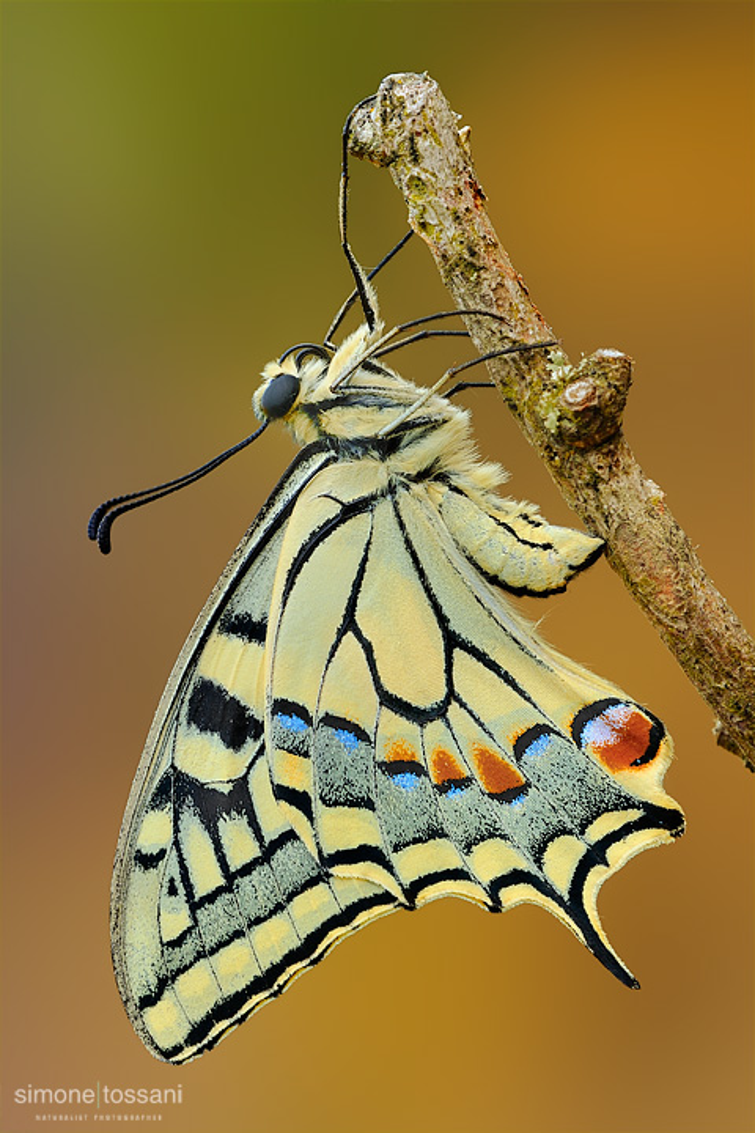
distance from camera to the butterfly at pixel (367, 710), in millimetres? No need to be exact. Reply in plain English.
The camera is 83 mm from the butterfly at pixel (367, 710).
